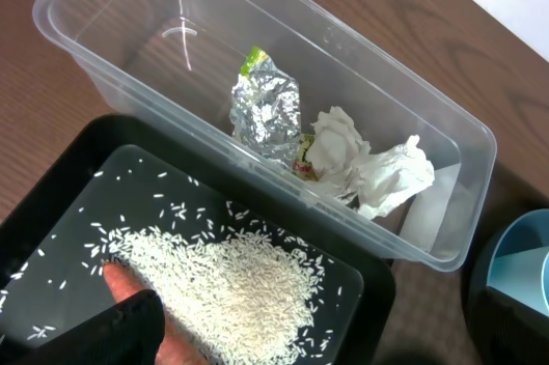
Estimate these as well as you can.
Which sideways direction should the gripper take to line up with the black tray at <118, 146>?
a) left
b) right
a)
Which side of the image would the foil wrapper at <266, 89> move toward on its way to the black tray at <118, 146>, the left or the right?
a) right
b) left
b)
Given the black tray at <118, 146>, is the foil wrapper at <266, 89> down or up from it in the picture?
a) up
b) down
a)
